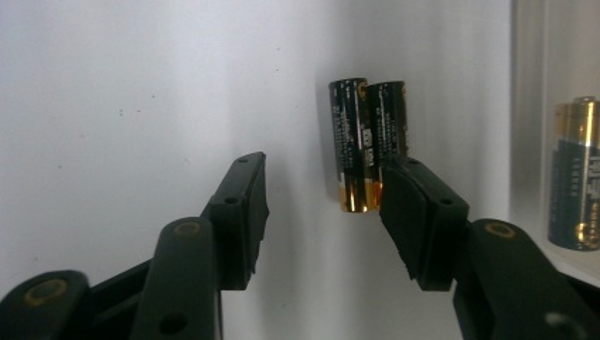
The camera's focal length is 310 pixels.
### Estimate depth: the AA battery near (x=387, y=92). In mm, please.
Approximately 110mm

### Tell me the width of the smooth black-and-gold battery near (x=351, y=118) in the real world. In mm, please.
Approximately 13mm

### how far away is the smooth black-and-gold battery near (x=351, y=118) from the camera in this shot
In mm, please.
Approximately 109mm

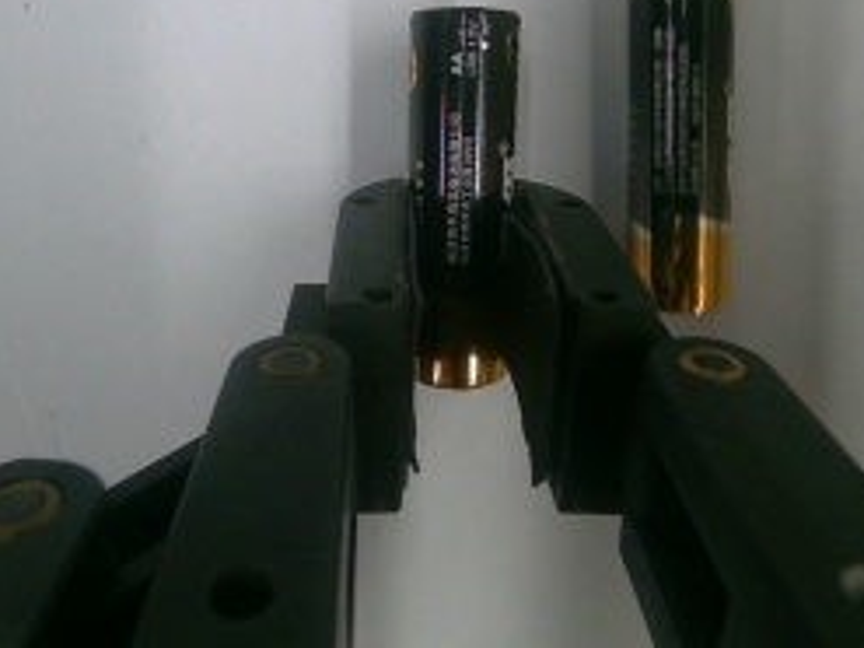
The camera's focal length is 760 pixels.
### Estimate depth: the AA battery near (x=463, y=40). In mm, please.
Approximately 85mm

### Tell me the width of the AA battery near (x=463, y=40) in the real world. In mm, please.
Approximately 11mm

